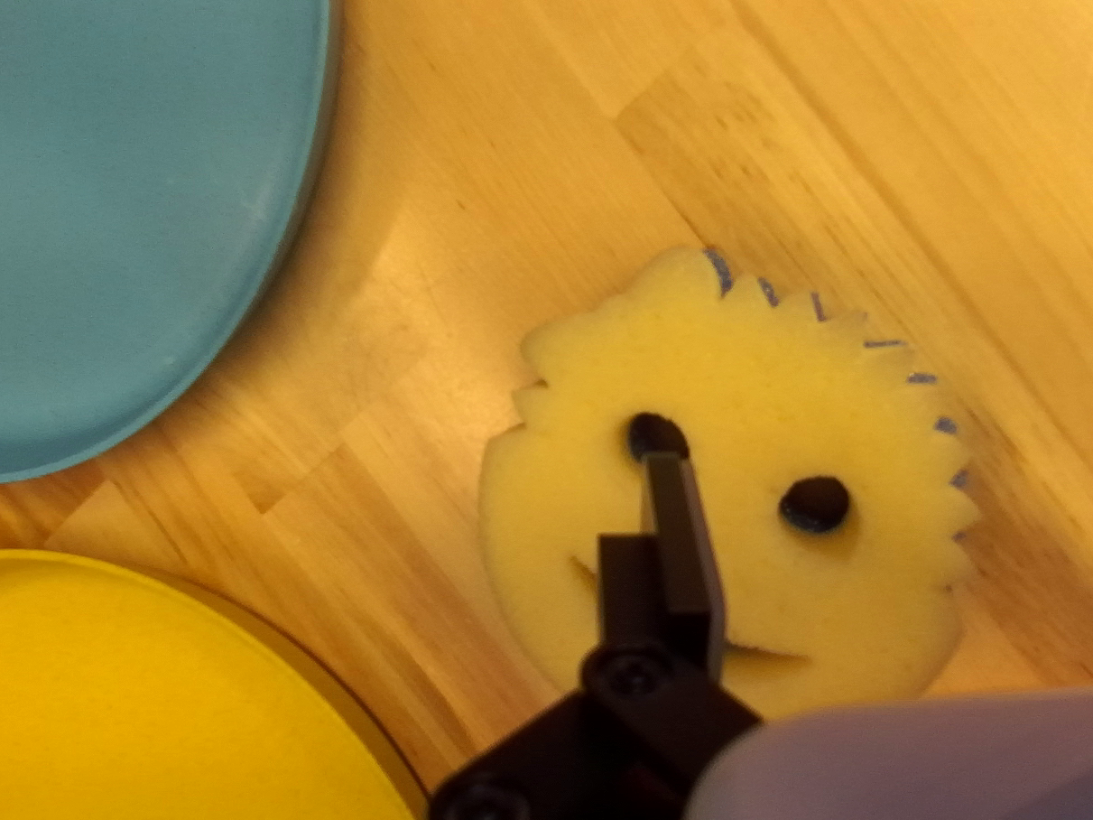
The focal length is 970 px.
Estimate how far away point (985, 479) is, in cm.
21.2
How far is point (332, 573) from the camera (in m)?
0.267
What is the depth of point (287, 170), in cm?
24.3
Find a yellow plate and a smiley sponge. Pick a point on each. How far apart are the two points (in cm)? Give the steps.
Yellow plate: at (96, 785), depth ≈ 30.6 cm
Smiley sponge: at (716, 371), depth ≈ 19.2 cm
Difference across the image ≈ 21.4 cm
Depth difference = 30.6 − 19.2 = 11.4 cm
Straight-line distance = √(difference across the image² + depth difference²) = √(21.4² + 11.4²) = 24.2 cm
